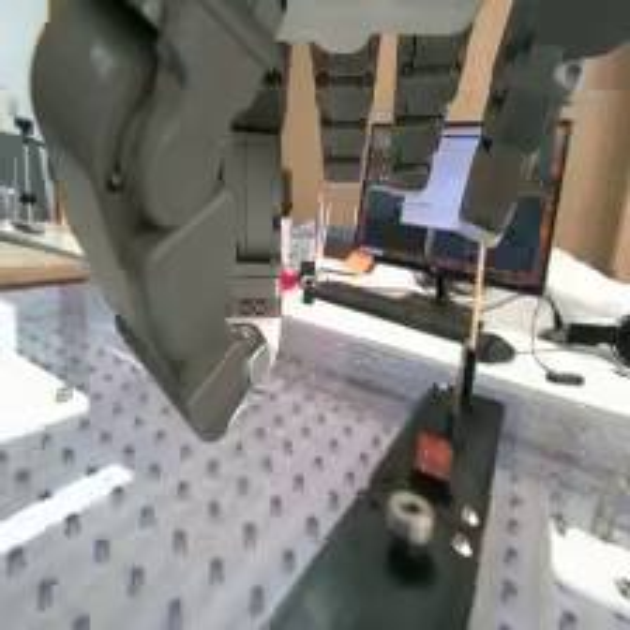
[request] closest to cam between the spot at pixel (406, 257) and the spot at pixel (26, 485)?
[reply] The spot at pixel (26, 485).
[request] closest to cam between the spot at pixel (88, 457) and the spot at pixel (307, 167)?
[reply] The spot at pixel (88, 457).
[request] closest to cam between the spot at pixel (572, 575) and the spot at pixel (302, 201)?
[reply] The spot at pixel (572, 575).
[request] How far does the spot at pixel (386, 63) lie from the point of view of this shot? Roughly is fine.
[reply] 274 centimetres.
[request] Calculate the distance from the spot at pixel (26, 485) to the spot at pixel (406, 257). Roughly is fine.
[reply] 102 centimetres.
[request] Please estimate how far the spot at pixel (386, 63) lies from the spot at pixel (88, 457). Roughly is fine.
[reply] 295 centimetres.
